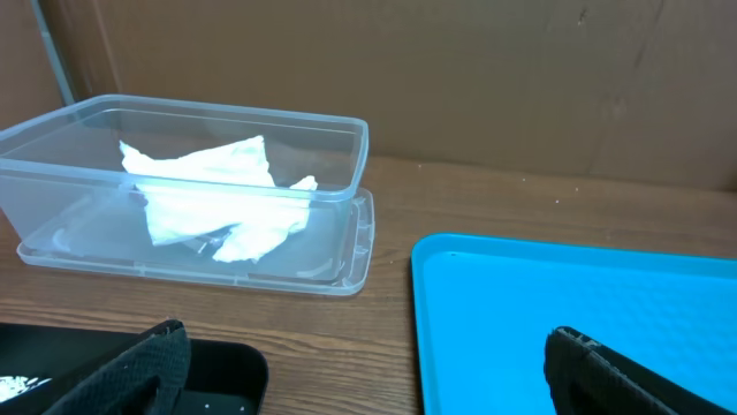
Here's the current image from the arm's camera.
> The white napkin @ (188,212), left or right of the fingertips, and how much (centimetres)?
15.6cm left.
> Along the approach vector, what's the offset from the TCP to the white napkin @ (188,212) (centimetres)?
21.6cm.
